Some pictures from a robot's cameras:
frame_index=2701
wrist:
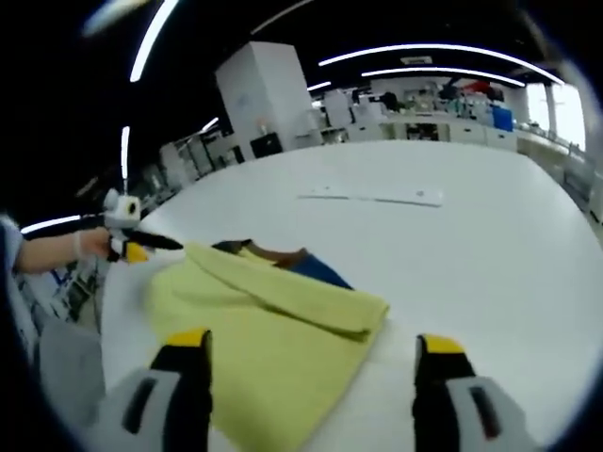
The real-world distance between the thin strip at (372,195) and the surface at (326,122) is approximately 242.3 cm.
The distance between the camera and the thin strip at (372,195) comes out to 35.1 cm.
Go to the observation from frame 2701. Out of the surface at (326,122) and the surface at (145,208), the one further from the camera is the surface at (145,208).
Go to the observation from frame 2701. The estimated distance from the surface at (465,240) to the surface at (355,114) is 223.0 cm.
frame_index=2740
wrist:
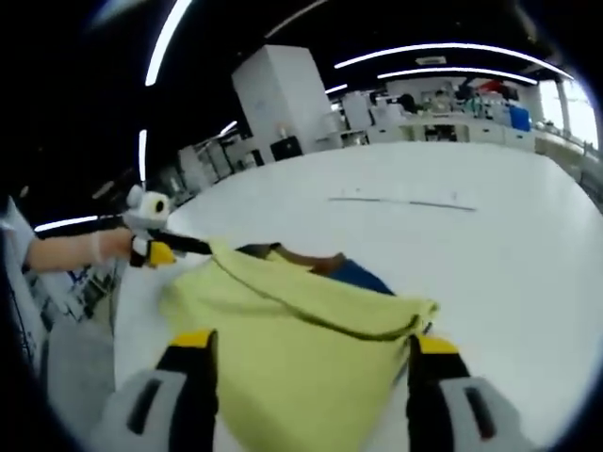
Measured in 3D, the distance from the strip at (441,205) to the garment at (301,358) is 29.6 cm.
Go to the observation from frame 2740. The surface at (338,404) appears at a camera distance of 10.1 cm.
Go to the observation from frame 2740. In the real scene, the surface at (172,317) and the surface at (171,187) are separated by 597.3 cm, point to point.
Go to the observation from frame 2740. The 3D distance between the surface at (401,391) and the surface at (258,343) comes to 13.0 cm.
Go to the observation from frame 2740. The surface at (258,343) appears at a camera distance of 16.2 cm.
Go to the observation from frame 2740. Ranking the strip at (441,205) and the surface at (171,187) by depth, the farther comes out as the surface at (171,187).
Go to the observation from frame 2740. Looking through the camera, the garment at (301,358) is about 14.1 cm away.
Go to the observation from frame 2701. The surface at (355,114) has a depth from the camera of 186.9 cm.
